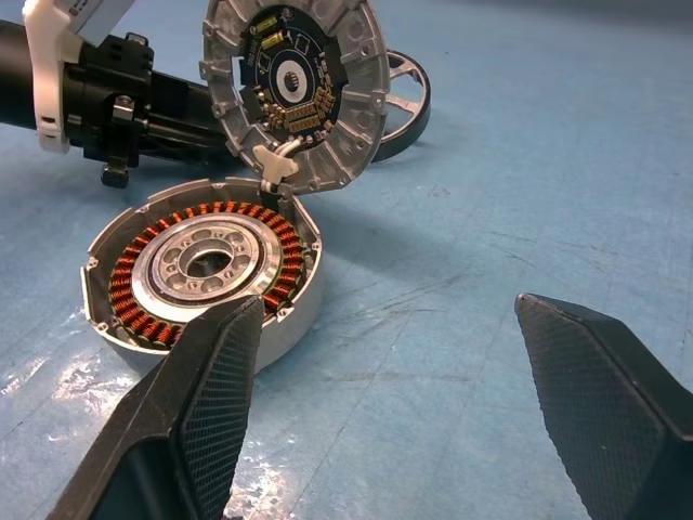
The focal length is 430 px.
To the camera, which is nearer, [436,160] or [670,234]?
[670,234]

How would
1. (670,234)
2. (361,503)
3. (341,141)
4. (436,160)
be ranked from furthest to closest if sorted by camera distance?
(436,160), (670,234), (341,141), (361,503)

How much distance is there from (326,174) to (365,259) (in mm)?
50

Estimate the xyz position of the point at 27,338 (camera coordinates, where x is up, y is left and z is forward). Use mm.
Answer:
(-36, 141, 190)

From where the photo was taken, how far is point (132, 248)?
0.182 m

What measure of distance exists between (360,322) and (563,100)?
0.785ft

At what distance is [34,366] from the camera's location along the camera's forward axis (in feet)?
0.591

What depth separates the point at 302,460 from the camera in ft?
0.504

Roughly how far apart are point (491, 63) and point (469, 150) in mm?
125

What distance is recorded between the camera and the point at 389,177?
0.843 feet

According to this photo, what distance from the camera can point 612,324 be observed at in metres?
0.079

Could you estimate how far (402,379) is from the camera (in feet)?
0.566

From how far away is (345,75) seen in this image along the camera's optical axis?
16.4cm

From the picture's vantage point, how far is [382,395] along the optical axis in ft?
0.551

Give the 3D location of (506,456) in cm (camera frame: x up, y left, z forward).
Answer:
(-7.1, -5.9, 15.3)

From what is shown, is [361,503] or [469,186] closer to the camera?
[361,503]

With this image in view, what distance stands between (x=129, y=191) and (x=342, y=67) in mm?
159

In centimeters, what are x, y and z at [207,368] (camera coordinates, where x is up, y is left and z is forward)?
(-1.8, 2.2, 7.1)

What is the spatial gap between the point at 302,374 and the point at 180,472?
0.116 m

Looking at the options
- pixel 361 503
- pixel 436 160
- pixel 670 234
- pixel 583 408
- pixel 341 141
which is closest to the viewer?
pixel 583 408

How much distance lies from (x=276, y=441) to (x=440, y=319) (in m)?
0.086

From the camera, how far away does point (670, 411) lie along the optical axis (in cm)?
6.1
